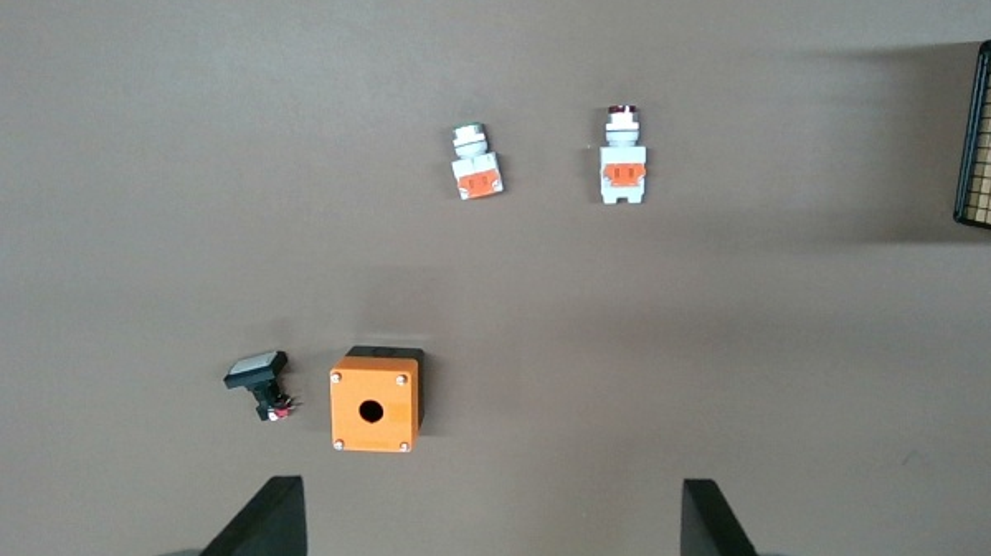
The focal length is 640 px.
Prompt: Looking at this frame, how far are the fingertips from the orange box seen at (375, 383)?
Response: 41.6 centimeters.

